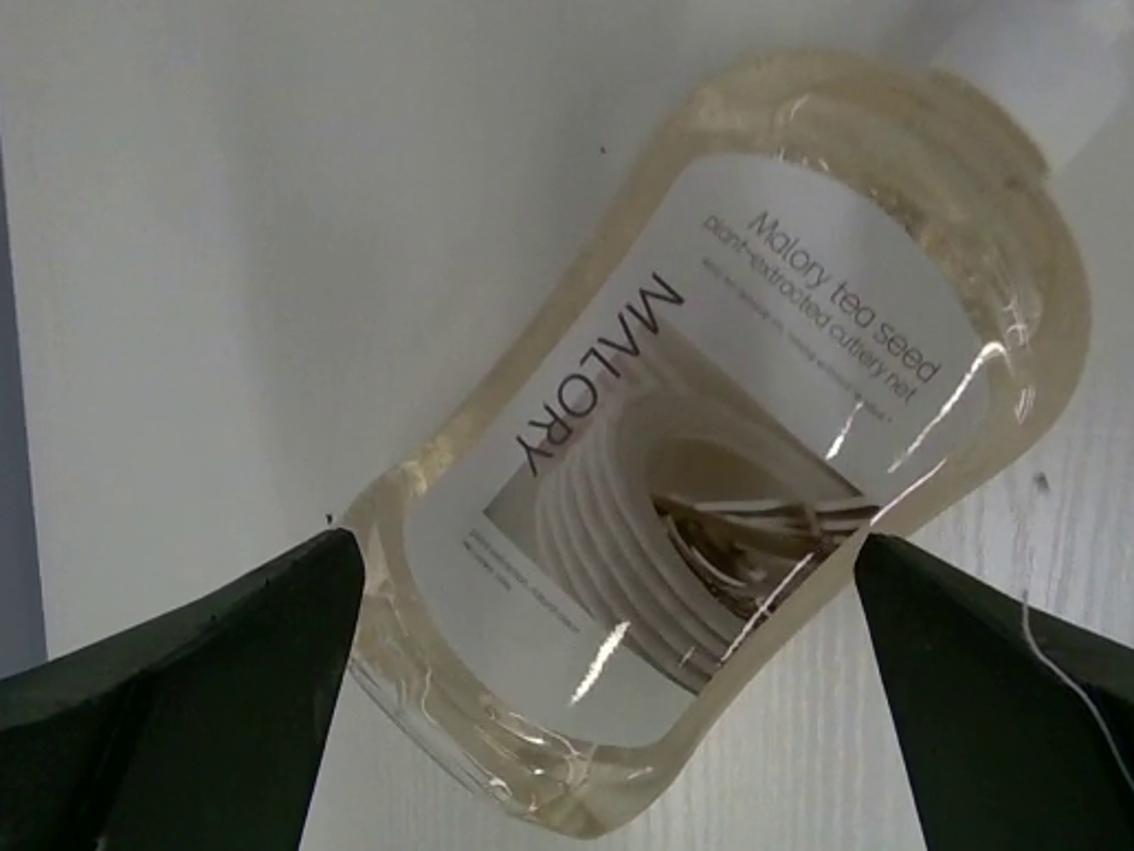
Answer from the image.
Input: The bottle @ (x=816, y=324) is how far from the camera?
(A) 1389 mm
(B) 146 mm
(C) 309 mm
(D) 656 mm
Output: (B)
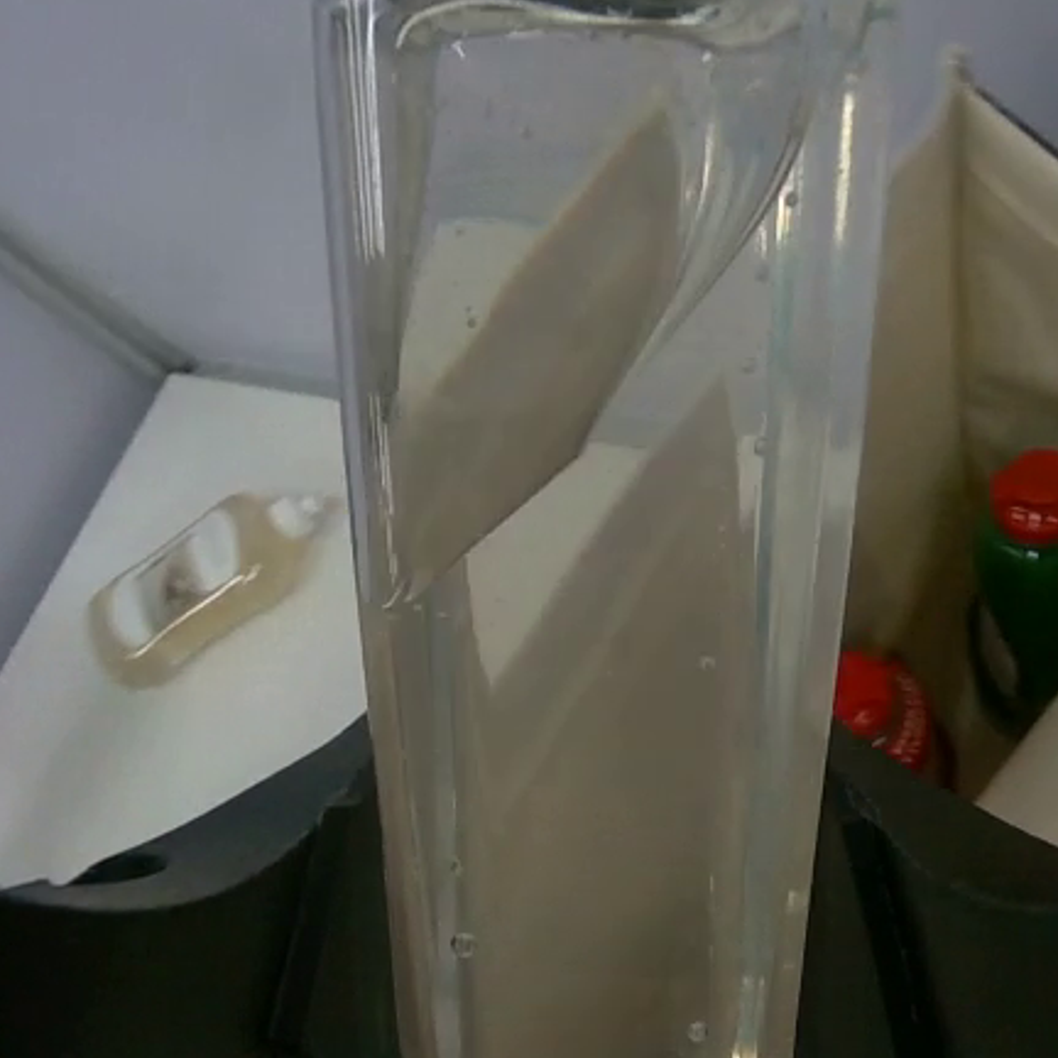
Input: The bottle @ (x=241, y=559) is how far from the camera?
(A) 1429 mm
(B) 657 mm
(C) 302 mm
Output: (B)
